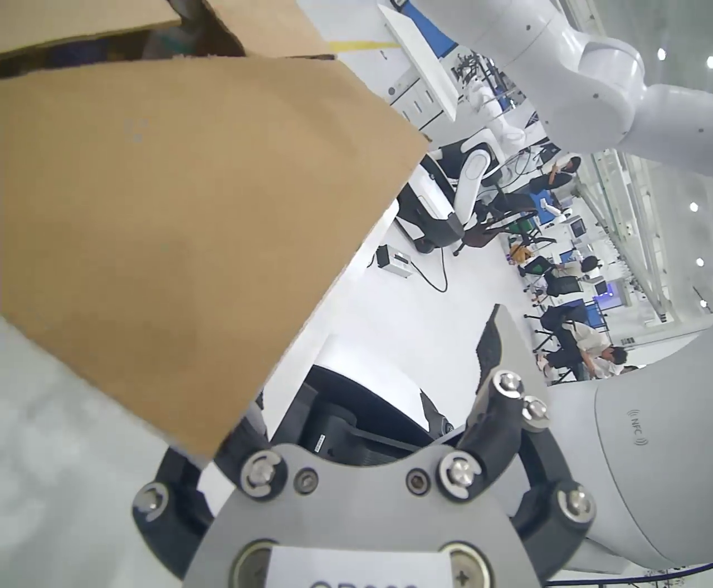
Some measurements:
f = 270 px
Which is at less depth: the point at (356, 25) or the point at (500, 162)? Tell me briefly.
The point at (500, 162) is closest.
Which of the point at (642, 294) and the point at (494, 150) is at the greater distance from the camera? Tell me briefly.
I think the point at (642, 294).
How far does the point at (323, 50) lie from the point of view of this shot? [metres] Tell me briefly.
It's roughly 0.23 meters from the lens.
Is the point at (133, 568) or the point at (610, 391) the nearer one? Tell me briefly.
The point at (133, 568).
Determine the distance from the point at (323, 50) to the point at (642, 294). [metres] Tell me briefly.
Around 6.95 meters.
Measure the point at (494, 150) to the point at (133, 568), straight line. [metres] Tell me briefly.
About 2.02 meters, straight-line.
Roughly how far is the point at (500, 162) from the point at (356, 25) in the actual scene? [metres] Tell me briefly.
Roughly 2.72 meters.
